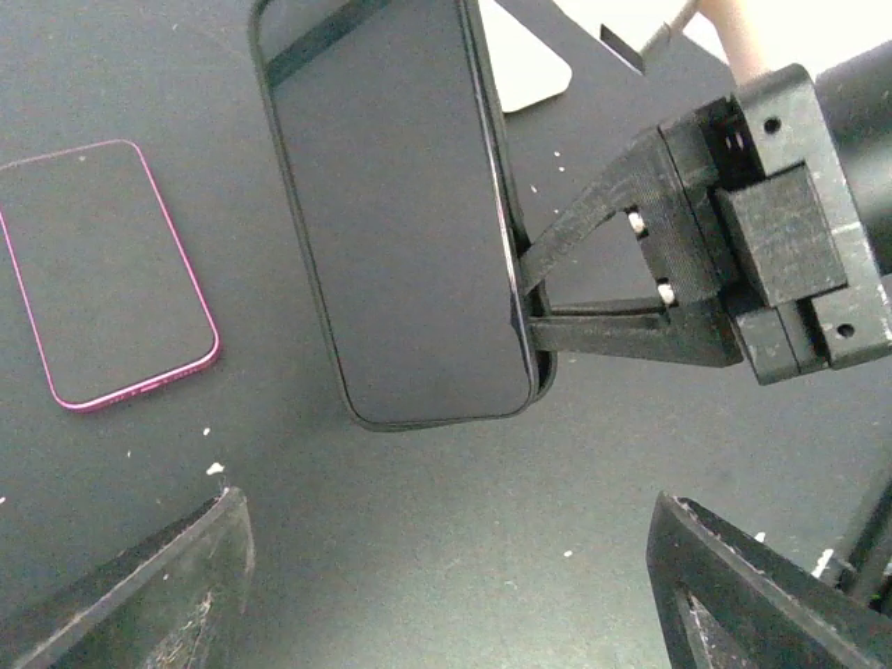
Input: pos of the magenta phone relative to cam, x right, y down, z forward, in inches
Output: (-5.9, -0.3, 9.9)
